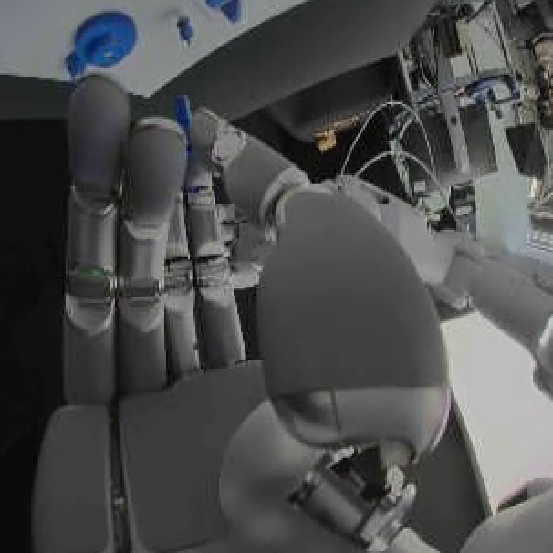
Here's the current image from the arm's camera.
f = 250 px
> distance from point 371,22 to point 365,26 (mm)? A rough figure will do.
14 mm
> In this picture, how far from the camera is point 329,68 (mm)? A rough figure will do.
498 mm
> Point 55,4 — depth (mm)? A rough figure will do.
84 mm
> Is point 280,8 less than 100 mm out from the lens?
no
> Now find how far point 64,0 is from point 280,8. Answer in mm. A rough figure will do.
236 mm
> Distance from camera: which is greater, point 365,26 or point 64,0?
point 365,26
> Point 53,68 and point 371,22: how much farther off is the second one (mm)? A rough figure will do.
176 mm
